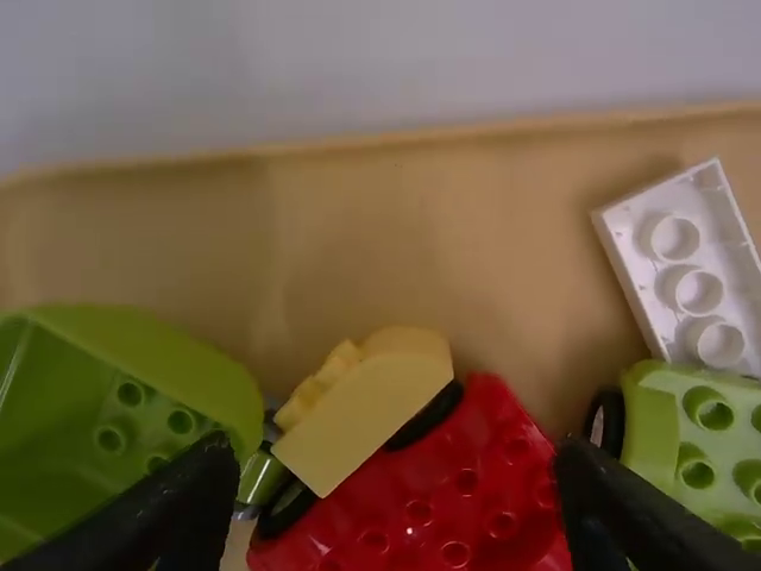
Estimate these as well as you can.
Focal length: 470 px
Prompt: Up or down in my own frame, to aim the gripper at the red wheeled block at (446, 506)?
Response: Down.

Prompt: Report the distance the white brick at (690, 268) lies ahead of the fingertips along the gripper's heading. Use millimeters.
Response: 42 mm.

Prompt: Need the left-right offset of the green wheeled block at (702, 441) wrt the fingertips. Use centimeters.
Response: Right: 8 cm.

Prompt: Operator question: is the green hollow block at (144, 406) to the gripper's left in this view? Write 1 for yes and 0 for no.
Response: 1

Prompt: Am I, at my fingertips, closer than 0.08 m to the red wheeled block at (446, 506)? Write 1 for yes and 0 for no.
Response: 1

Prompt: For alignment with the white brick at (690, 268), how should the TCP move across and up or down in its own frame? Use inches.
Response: Right: 3 in, then up: 1 in.

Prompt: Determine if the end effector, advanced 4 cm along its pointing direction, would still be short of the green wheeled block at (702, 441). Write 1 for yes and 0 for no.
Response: 0

